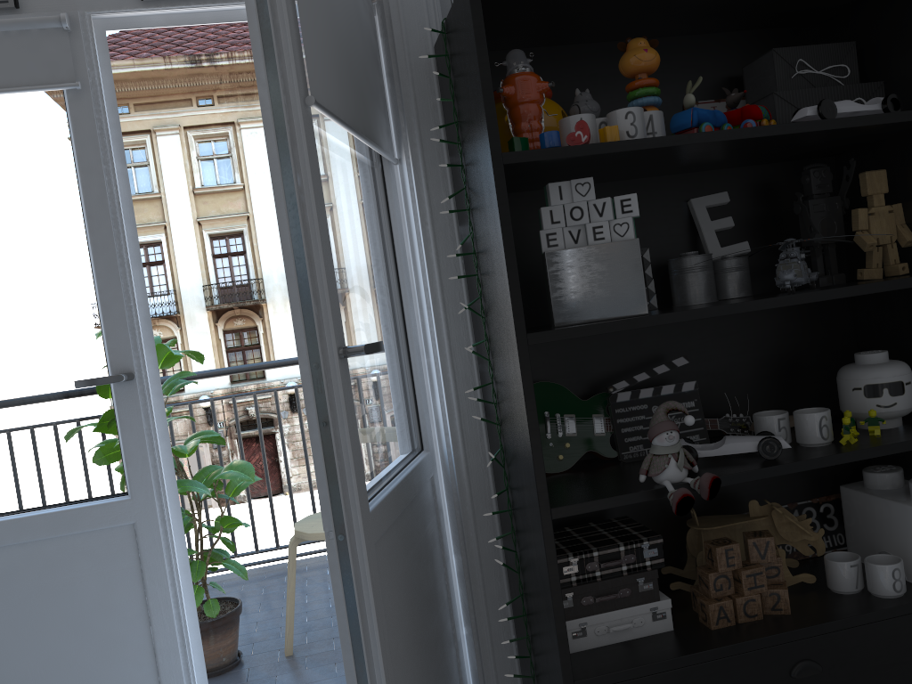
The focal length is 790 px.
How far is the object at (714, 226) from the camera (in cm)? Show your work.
Edges: (708, 195), (729, 255)
Physical size ≈ 13.9 cm
Size in pixels = √((729 - 708)² + (255 - 195)²) = 64 px
Distance from the camera = focal length · physical size / size in pixels = 790 · 13.9 / 64 = 171.6 cm
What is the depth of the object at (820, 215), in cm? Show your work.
Edges: (828, 165), (818, 285)
Physical size ≈ 25.1 cm
Size in pixels = √((828 - 818)² + (285 - 165)²) = 120 px
Distance from the camera = focal length · physical size / size in pixels = 790 · 25.1 / 120 = 165.2 cm
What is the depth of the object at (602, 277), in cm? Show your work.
Edges: (549, 290), (644, 276)
Physical size ≈ 17.8 cm
Size in pixels = √((644 - 549)² + (290 - 276)²) = 96 px
Distance from the camera = focal length · physical size / size in pixels = 790 · 17.8 / 96 = 146.5 cm
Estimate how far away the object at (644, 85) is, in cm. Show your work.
Edges: (641, 37), (648, 137)
Physical size ≈ 18.9 cm
Size in pixels = √((648 - 641)² + (137 - 37)²) = 100 px
Distance from the camera = focal length · physical size / size in pixels = 790 · 18.9 / 100 = 149.3 cm
